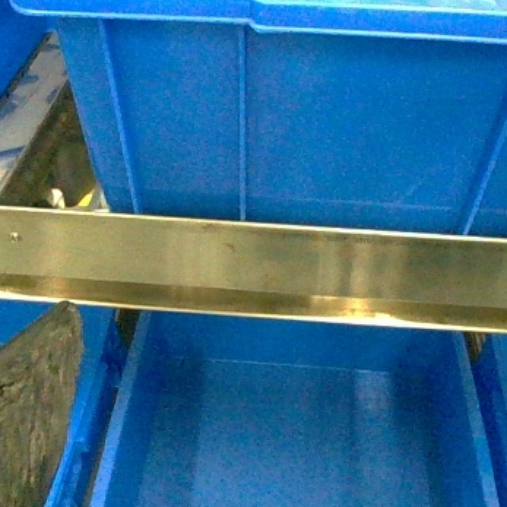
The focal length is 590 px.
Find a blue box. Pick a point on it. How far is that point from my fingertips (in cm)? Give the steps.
Where the fingertips would meet: pixel (313, 320), depth ≈ 10.2 cm
Blue box: pixel (254, 428), depth ≈ 83.8 cm
Forward = object depth − fingertip depth = 83.8 − 10.2 = 73.6 cm
Right of the fingertips ≈ -2.0 cm
Down from the fingertips ≈ 31.2 cm
Total distance = √(forward² + right² + down²) = √(73.6² + (-2.0)² + 31.2²) = 80.0 cm
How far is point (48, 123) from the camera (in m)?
0.439
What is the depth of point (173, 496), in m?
0.754
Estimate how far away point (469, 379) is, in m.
0.765
